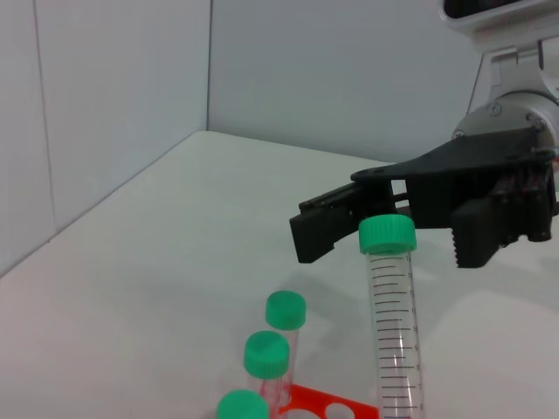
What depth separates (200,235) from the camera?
1.797ft

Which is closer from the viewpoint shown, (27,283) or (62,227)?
(27,283)

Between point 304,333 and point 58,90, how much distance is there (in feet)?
0.971

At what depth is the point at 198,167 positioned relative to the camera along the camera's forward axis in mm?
698

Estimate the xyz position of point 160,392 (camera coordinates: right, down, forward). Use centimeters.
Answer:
(-7.7, 12.3, 36.3)

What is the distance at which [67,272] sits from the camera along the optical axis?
1.537 feet

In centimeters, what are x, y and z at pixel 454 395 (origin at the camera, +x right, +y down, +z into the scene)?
(13.1, 13.4, 39.0)

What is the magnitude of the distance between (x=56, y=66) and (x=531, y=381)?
461 millimetres

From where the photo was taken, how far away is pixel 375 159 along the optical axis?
797 mm

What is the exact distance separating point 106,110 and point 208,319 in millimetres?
254

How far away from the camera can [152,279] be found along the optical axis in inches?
18.61

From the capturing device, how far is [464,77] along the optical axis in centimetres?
72.1

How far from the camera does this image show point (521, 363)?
1.410 ft

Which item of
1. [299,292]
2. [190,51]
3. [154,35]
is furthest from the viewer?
[190,51]

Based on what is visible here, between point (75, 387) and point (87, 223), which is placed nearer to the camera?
point (75, 387)

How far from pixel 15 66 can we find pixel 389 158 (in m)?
0.533

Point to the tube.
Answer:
[391, 326]

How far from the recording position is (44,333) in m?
0.402
